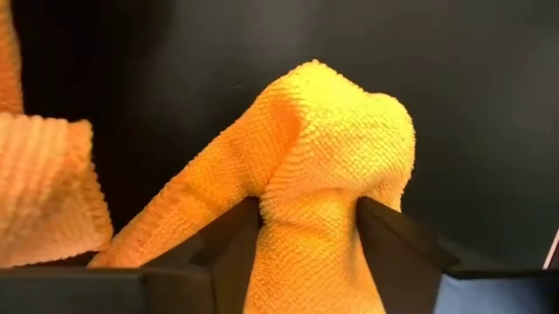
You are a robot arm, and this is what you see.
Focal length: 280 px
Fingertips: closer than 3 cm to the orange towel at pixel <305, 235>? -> Yes
